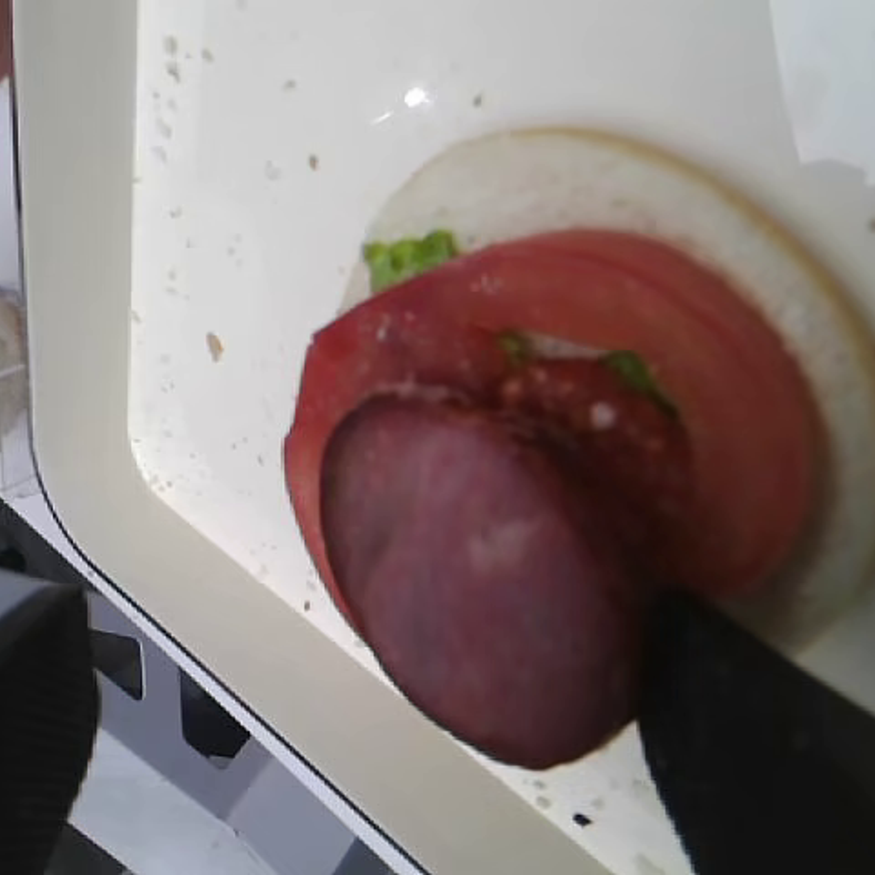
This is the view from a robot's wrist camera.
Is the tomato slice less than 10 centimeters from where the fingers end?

yes

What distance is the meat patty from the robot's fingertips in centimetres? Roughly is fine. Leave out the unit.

2

